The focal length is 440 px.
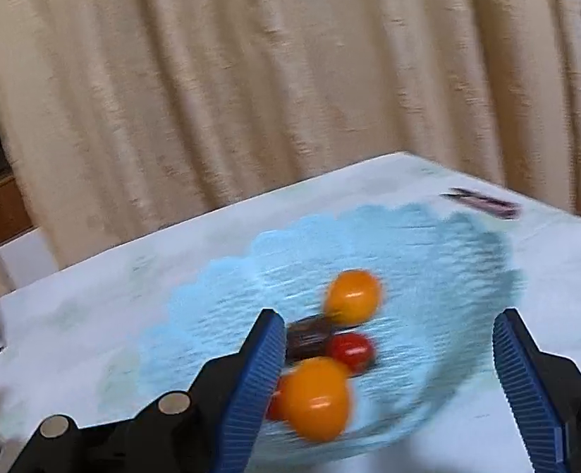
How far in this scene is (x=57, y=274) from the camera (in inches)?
20.61

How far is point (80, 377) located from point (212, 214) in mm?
270

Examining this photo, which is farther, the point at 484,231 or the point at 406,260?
the point at 406,260

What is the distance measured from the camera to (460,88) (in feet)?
2.532

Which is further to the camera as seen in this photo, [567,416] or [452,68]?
[452,68]

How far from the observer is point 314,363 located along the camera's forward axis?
0.692 feet

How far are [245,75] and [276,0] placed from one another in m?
0.156

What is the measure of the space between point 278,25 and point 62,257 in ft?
1.787

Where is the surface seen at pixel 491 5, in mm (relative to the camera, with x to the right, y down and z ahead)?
(388, -472, 721)

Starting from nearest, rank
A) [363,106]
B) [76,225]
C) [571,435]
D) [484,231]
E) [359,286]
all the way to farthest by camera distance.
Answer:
[571,435] < [484,231] < [359,286] < [76,225] < [363,106]

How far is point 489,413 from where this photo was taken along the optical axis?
0.181 m

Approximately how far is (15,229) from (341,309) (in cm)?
78.9

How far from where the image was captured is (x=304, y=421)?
192mm

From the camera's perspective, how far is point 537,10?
694mm

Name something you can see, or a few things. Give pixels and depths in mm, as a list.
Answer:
- orange fruit [317, 400]: 193 mm
- basket [439, 255]: 270 mm

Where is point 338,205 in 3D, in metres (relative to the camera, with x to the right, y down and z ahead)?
(0.054, -0.035, 0.488)

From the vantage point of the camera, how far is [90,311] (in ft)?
1.466

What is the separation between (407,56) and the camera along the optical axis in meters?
0.733
